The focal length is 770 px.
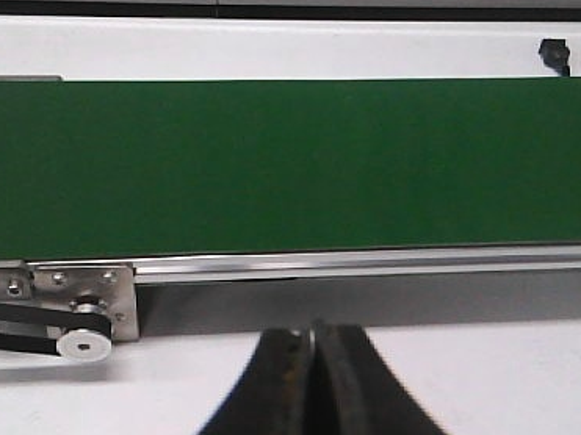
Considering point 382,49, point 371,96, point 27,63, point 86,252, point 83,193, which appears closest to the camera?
point 86,252

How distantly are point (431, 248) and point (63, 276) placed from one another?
0.19m

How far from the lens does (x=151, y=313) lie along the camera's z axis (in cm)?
45.7

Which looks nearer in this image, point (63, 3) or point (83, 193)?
point (83, 193)

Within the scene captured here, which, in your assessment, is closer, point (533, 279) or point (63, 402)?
point (63, 402)

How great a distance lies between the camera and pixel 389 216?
1.399 ft

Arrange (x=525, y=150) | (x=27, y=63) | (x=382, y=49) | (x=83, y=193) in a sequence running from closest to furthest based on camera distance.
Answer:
(x=83, y=193), (x=525, y=150), (x=27, y=63), (x=382, y=49)

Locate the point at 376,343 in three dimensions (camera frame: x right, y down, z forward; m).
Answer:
(0.051, 0.074, 0.453)

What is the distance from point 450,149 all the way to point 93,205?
21.3 centimetres

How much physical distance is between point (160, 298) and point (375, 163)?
0.499 ft

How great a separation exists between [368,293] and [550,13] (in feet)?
1.23

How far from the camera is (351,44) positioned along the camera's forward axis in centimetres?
66.0

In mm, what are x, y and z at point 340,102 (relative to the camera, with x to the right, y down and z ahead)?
(32, -74, 493)

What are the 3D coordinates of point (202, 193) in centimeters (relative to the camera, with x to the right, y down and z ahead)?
(-4.9, -1.4, 43.2)

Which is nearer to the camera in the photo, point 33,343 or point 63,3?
point 33,343

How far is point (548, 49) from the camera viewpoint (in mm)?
651

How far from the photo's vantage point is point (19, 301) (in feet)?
1.33

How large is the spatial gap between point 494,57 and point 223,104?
286mm

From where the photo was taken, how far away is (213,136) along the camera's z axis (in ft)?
1.53

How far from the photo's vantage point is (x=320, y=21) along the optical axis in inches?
26.84

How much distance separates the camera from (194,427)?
410 mm

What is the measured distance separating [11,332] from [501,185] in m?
0.28

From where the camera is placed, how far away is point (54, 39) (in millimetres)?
637
